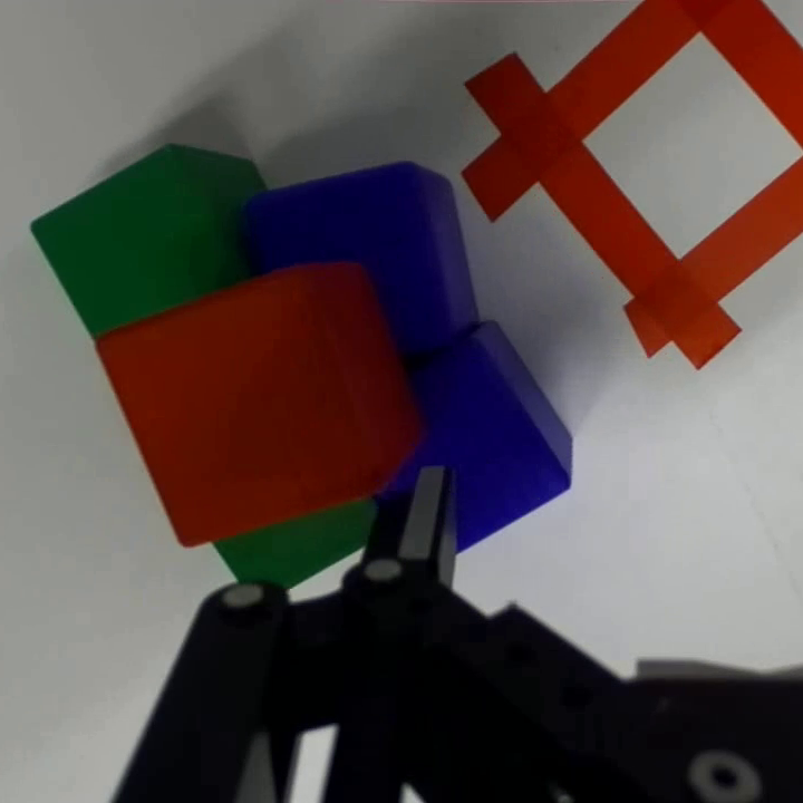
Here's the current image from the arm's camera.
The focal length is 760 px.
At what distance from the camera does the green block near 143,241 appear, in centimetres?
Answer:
20.5 centimeters
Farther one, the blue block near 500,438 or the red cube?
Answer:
the blue block
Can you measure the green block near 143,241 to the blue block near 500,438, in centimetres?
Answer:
11.0 centimeters
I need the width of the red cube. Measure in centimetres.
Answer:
6.2 centimeters
